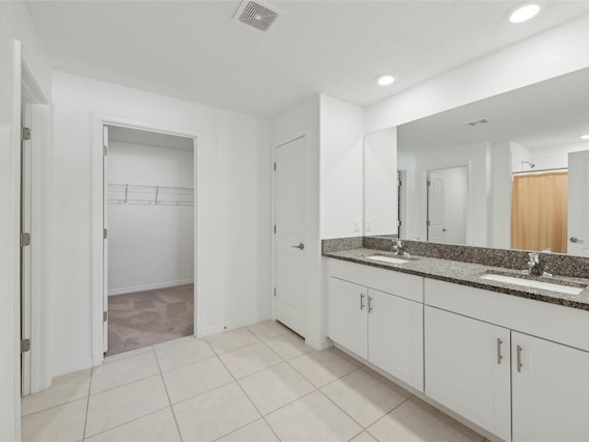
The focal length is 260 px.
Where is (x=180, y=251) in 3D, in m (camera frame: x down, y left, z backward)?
(0.55, 2.02, -4.83)

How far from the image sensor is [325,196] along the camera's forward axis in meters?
2.50

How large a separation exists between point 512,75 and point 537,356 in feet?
5.54

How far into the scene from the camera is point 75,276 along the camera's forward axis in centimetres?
225

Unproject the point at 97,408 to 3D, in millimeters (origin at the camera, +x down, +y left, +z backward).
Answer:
(1232, 1286, -1797)

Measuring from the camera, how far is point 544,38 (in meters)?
1.53

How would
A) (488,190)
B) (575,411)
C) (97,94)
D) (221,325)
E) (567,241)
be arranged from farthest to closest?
(221,325) > (97,94) > (488,190) > (567,241) > (575,411)

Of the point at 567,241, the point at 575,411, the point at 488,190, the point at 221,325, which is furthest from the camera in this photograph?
the point at 221,325

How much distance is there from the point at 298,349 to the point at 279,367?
34 centimetres

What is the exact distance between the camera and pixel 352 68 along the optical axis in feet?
6.72

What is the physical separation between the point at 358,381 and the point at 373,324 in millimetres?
449

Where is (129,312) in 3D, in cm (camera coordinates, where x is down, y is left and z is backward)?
(119, 213, -351)

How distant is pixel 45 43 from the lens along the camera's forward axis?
1855 mm

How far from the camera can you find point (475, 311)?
1411 mm

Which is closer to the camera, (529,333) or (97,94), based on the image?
(529,333)

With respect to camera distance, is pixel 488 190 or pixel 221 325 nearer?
pixel 488 190

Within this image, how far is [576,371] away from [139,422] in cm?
231

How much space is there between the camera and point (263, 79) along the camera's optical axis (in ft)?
7.39

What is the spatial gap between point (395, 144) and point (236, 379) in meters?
2.47

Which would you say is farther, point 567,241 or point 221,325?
point 221,325

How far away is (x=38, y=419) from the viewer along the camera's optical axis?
171 cm

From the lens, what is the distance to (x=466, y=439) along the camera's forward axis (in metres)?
1.45

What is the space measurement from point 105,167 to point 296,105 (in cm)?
187
